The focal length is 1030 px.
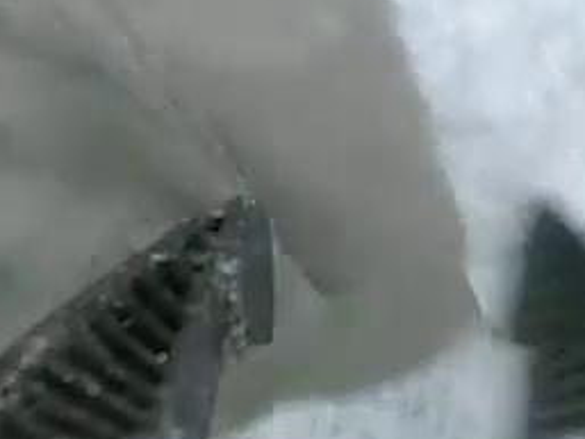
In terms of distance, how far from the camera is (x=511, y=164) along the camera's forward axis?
21.8 cm

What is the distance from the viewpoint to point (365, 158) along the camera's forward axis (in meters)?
0.208

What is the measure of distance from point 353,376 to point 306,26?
80 mm

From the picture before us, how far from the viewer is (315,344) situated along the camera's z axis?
22.3cm

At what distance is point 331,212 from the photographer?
0.211 m

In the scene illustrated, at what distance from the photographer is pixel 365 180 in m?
0.211

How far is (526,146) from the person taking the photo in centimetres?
21.8

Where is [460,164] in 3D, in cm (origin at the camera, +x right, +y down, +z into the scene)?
(3.5, -1.1, 21.5)

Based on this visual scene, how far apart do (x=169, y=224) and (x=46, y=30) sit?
0.044 meters

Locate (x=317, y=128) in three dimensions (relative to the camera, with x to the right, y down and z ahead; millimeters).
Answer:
(5, -18, 203)

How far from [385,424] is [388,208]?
0.171 ft

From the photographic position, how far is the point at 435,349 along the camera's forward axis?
0.232 meters

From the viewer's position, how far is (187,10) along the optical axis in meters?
0.186

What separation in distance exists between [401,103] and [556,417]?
119mm

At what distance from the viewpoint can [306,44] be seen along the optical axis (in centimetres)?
19.5

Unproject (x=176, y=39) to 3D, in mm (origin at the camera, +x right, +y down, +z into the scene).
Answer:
(-21, -33, 188)
